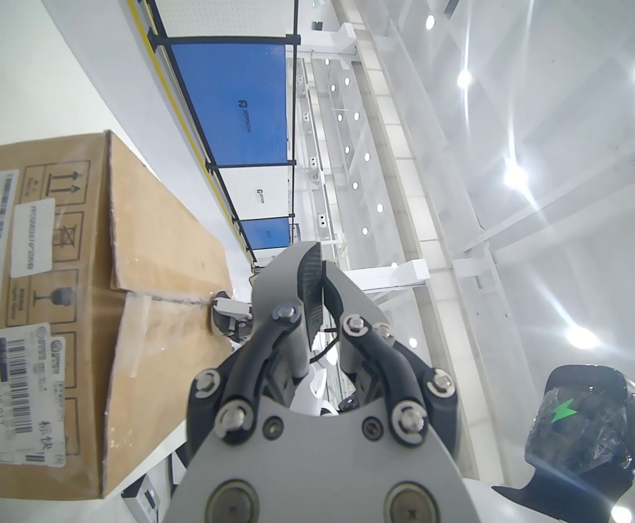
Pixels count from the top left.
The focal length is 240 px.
Q1. Quick one: point 228,332 nearer the lens than point 271,179?
A1. yes

Q2. whether point 322,39 is farther from the viewer than point 185,87
A2. yes

Q3. How far into the scene is point 296,356, counting from the camera? Measure in centimetres. Roughly is fine.
A3. 9 cm

Q4. I need to know which is nearer the camera, point 83,408 or point 566,411.
A4. point 83,408

Q5. How far from point 322,39 is point 566,411? Measure in centimetres. Roughly is fine.
A5. 788 cm

Q6. need distance point 296,356 to point 271,179
Measure in centimetres. Roughly is fine.
A6. 346 cm

Q7. Straight-line distance, point 83,408 to point 185,87? Measure in centimetres. Roughly is fine.
A7. 284 cm

